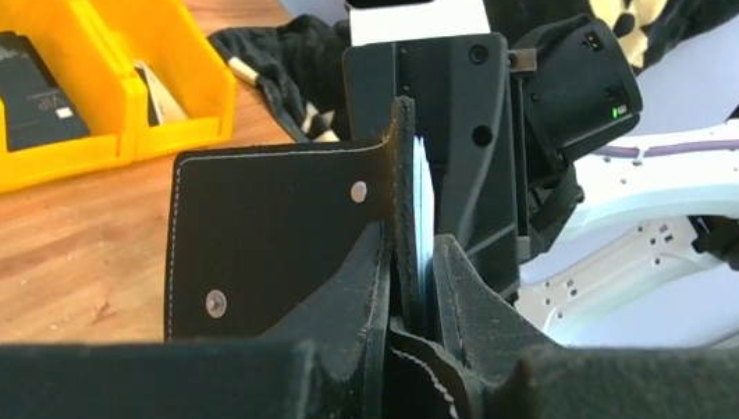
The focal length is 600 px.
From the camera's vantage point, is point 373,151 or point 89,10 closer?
point 373,151

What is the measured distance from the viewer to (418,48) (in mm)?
226

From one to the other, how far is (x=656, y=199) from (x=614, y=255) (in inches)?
6.24

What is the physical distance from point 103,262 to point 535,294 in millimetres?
397

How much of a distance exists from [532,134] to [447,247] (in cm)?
19.5

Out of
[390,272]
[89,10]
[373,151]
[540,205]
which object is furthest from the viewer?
[89,10]

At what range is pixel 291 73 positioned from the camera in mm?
791

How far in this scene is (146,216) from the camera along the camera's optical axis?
0.563m

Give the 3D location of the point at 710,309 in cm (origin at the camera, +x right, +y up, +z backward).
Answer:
(49.0, -14.5, -83.3)

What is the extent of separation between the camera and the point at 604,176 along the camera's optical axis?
385 millimetres

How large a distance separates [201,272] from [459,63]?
0.119 meters

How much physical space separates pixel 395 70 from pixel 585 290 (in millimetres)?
408

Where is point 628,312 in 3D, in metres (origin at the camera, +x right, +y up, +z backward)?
(0.395, -0.157, -0.897)

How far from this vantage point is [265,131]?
2.434ft

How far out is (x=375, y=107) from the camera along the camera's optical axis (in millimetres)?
223

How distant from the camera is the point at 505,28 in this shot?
650 mm

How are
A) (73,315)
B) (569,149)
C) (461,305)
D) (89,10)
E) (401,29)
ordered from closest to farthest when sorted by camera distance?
1. (461,305)
2. (401,29)
3. (569,149)
4. (73,315)
5. (89,10)

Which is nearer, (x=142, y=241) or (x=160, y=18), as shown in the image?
(x=142, y=241)

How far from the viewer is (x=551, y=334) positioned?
0.586 metres

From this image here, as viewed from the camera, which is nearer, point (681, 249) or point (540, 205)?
point (540, 205)

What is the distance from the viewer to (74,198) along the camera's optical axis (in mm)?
526

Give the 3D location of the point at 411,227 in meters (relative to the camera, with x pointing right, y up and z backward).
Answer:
(0.009, -0.004, -0.131)

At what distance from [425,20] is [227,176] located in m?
0.120
